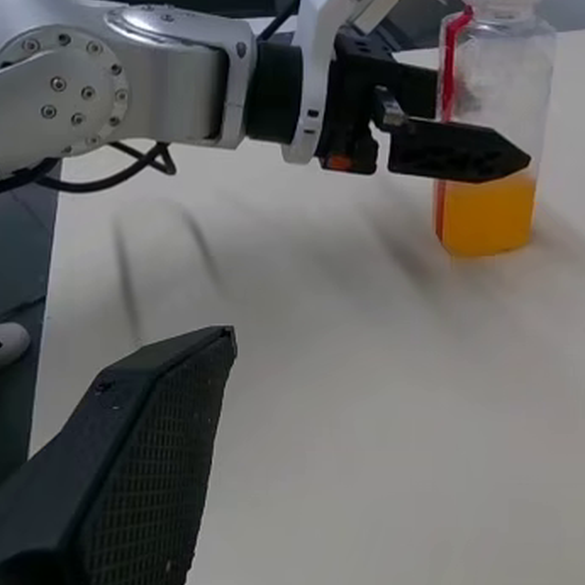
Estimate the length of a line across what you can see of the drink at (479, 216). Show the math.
Actual size ≈ 5.5 cm
Edges: (437, 221), (531, 211)
Size in pixels = √((531 − 437)² + (221 − 211)²) = 95 px
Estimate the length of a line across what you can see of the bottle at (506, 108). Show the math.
Actual size ≈ 5.8 cm
Edges: (437, 103), (547, 112)
Size in pixels = √((547 − 437)² + (112 − 103)²) = 110 px
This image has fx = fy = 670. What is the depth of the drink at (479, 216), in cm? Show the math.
Distance from the camera = focal length × actual size ÷ size in pixels = 670 × 5.5 ÷ 95 = 38.8 cm
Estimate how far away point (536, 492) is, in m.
0.264
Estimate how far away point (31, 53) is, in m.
0.264
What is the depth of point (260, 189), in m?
0.452
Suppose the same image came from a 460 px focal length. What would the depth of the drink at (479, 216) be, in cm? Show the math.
Distance from the camera = focal length × actual size ÷ size in pixels = 460 × 5.5 ÷ 95 = 26.6 cm
